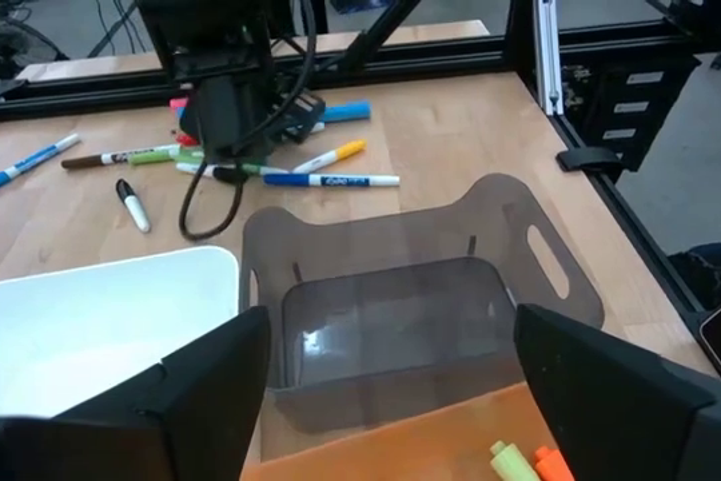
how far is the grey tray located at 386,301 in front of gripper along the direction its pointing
The grey tray located at 386,301 is 8.0in ahead.
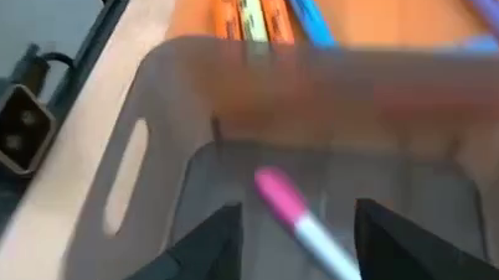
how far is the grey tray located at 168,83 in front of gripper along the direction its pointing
The grey tray located at 168,83 is 4.1in ahead.
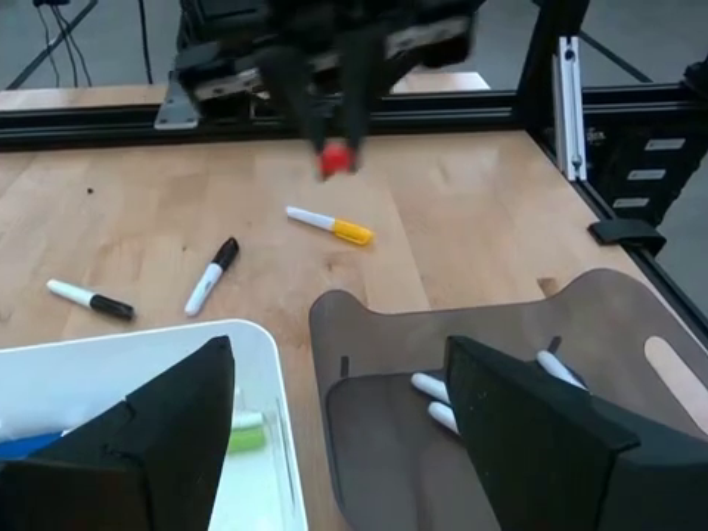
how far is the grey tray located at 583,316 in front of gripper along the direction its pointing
The grey tray located at 583,316 is 6.7in ahead.
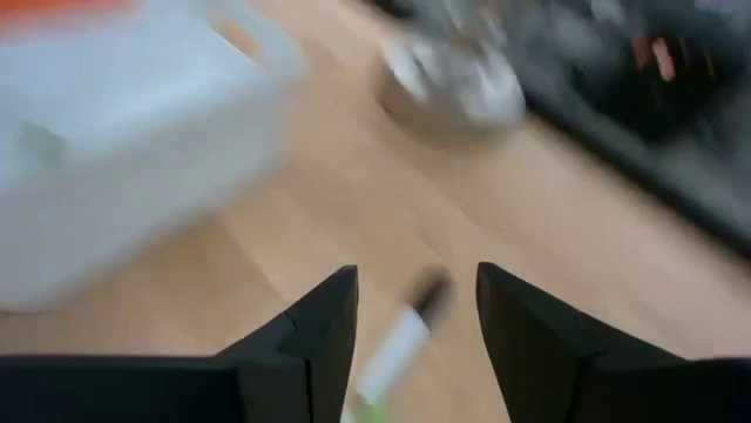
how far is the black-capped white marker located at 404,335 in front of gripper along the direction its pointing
The black-capped white marker located at 404,335 is 3.2in ahead.
